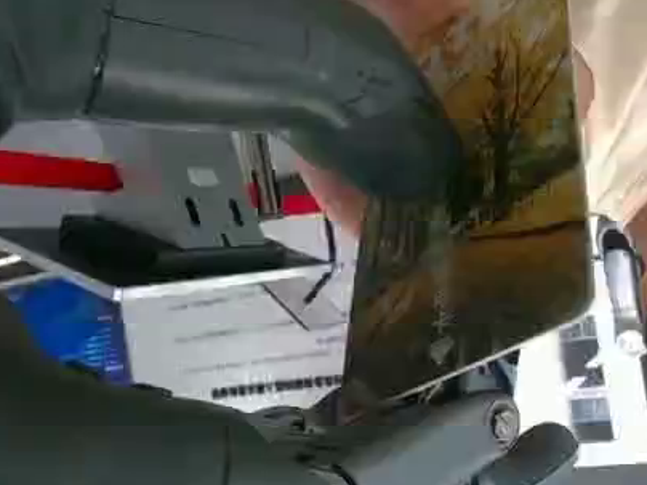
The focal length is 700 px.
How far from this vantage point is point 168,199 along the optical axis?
3.576 ft

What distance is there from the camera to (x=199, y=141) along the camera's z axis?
1.158m

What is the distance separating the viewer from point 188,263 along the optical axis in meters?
1.062

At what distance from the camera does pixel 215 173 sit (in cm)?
115.1

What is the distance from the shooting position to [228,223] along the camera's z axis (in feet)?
3.687

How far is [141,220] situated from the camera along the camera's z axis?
111.4 centimetres
